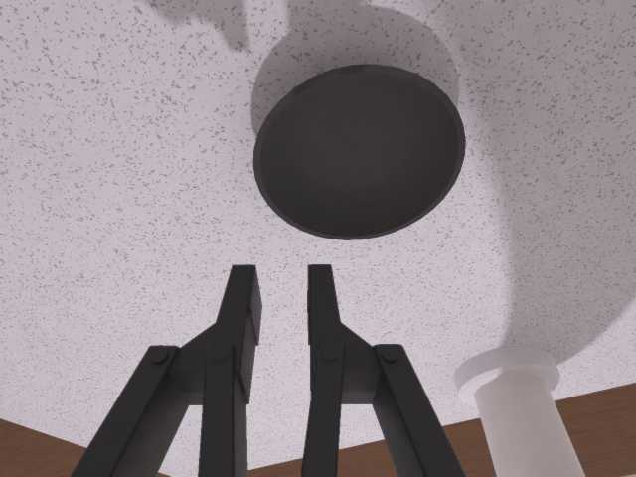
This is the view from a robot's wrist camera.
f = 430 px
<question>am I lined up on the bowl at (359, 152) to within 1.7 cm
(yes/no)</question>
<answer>No</answer>
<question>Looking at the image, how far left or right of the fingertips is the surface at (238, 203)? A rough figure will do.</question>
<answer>3 cm left</answer>
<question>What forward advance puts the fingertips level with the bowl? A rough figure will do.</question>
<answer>9 cm</answer>
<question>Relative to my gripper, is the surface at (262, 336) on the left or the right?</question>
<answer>Left</answer>
